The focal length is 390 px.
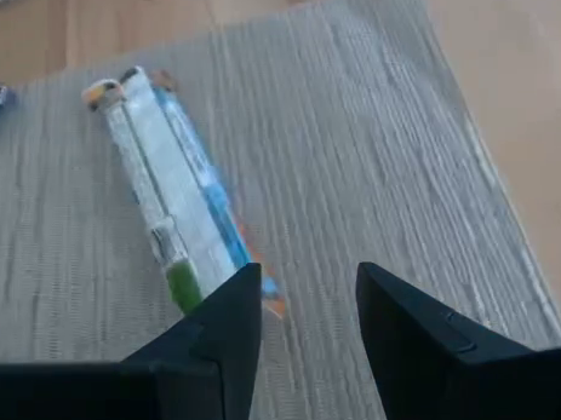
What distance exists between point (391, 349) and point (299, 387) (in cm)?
6.2

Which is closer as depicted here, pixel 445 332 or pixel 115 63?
pixel 445 332

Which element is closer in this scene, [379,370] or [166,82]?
[379,370]

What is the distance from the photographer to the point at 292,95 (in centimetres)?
17.6

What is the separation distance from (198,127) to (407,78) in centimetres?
9.4

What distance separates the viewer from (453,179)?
0.150m

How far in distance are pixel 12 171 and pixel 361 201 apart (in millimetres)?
163

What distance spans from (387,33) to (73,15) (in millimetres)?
175

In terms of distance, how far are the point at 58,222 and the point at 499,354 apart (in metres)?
0.172

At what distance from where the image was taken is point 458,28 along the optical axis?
176 millimetres

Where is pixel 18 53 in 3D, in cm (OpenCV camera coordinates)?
(-14.7, -8.7, 21.6)

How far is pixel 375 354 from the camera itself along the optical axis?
0.293 ft

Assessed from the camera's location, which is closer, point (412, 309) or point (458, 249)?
point (412, 309)

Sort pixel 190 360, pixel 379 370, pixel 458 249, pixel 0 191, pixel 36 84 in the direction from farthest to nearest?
1. pixel 36 84
2. pixel 0 191
3. pixel 458 249
4. pixel 379 370
5. pixel 190 360

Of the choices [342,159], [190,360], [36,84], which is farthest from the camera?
[36,84]

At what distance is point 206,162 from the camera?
0.151m

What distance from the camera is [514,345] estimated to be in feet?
0.204

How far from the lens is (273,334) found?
0.455 feet

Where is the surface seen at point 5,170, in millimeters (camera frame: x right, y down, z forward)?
(-133, -19, 186)

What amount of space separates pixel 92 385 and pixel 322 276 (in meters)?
0.113

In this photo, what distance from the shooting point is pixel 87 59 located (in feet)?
0.673

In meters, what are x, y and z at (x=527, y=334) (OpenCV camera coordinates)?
(0.080, 0.040, 0.127)

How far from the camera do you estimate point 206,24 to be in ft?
0.659
